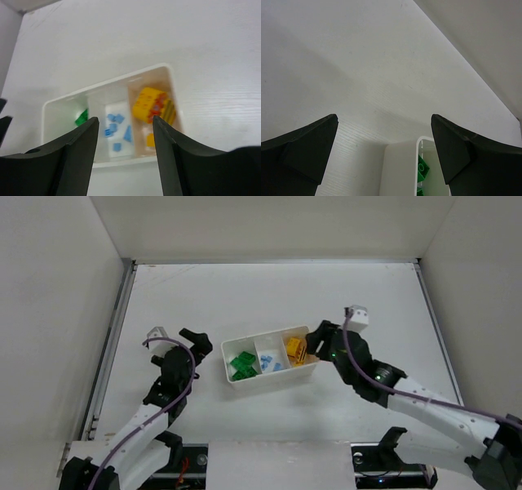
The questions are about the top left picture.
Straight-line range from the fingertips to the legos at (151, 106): 12.5 centimeters.
